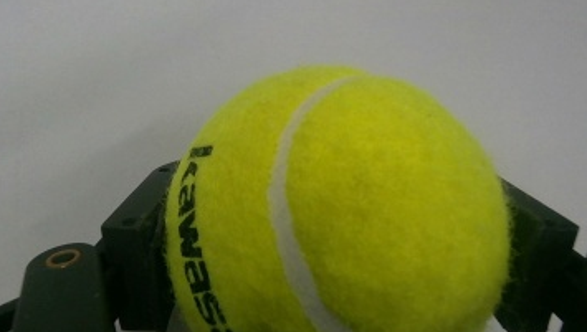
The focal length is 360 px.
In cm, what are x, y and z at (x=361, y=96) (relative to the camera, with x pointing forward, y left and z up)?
(4.9, -0.9, 0.9)

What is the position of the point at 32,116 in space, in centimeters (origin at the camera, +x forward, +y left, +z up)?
(11.2, 8.4, 1.6)

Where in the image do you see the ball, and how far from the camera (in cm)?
(343, 228), 4.0 cm

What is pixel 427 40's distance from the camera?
158mm

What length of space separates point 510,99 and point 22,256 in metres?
0.182

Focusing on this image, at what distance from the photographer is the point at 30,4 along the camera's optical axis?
12.9cm

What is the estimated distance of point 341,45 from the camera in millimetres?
148

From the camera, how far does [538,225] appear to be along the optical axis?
0.240 feet

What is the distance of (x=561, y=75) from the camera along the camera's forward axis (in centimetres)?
16.4

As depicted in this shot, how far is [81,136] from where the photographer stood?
11.2 centimetres

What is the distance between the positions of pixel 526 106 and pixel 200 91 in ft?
0.431

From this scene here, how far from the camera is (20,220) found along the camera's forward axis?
9.9 centimetres

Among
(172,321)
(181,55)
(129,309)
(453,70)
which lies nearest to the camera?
(129,309)

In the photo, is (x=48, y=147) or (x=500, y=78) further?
(x=500, y=78)

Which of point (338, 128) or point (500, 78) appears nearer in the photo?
point (338, 128)

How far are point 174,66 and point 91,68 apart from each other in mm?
28

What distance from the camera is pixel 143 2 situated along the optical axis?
5.46 inches

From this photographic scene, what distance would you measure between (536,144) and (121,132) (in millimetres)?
155
